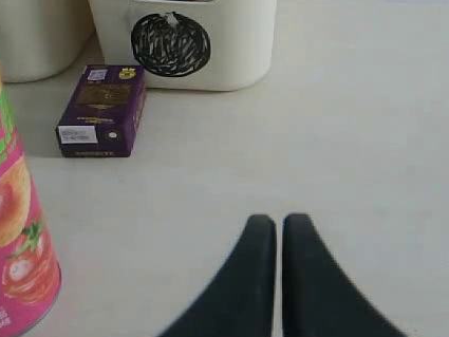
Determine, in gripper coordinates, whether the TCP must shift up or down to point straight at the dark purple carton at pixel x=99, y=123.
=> down
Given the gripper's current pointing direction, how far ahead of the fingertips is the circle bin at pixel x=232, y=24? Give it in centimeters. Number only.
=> 32.7
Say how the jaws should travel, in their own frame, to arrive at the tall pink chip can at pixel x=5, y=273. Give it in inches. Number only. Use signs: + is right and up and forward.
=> [-5.2, -3.5, 4.3]
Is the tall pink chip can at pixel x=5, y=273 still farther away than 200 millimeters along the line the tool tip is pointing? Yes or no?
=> no
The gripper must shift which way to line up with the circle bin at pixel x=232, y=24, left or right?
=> left
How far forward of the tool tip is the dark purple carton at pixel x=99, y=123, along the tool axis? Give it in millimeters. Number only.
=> 257
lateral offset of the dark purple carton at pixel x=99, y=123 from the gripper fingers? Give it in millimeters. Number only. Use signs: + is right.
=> -134
